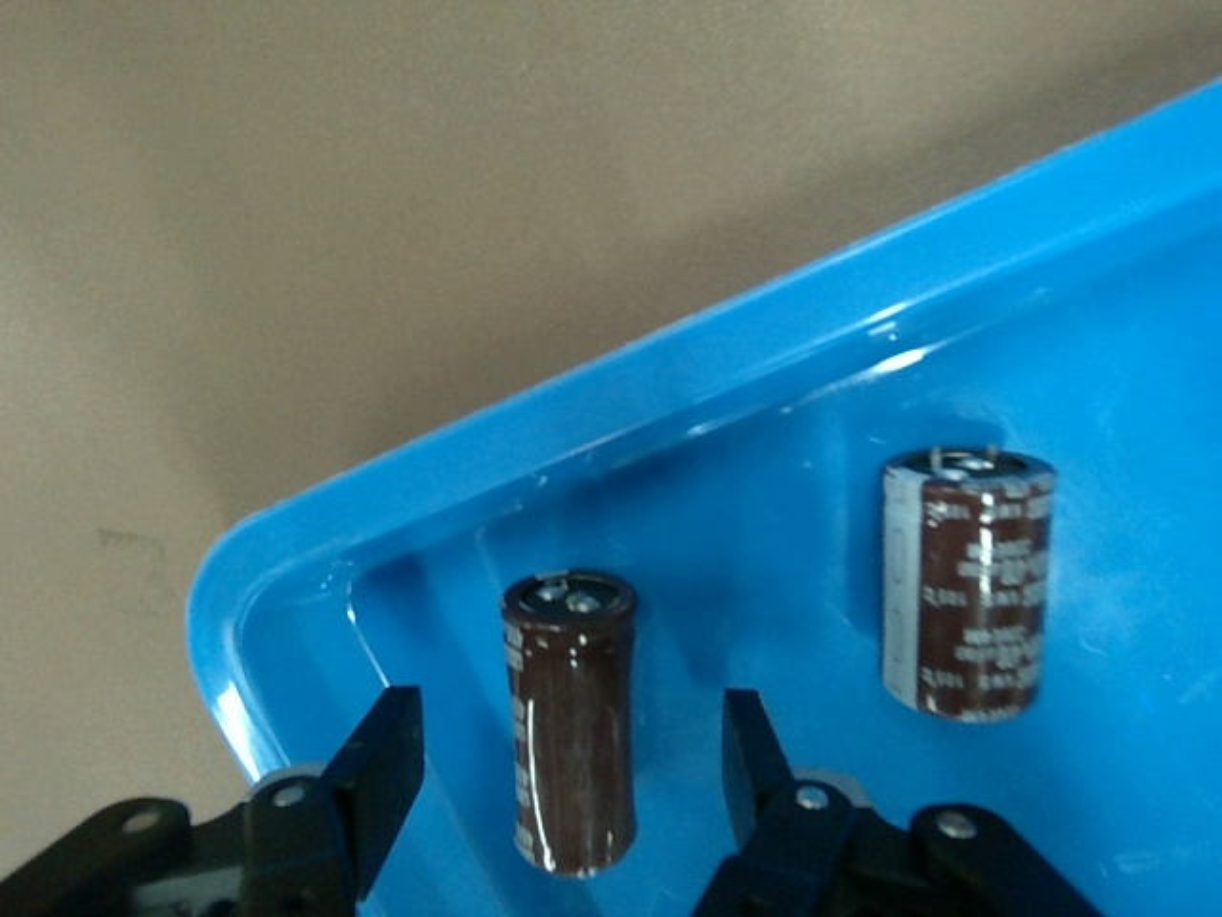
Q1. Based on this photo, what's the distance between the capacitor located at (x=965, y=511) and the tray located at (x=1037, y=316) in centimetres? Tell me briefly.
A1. 4.5cm

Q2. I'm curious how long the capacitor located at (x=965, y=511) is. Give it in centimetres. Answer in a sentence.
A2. It's about 5.2cm long.

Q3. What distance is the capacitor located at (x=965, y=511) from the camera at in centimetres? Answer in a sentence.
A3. It's roughly 12.8cm from the lens.

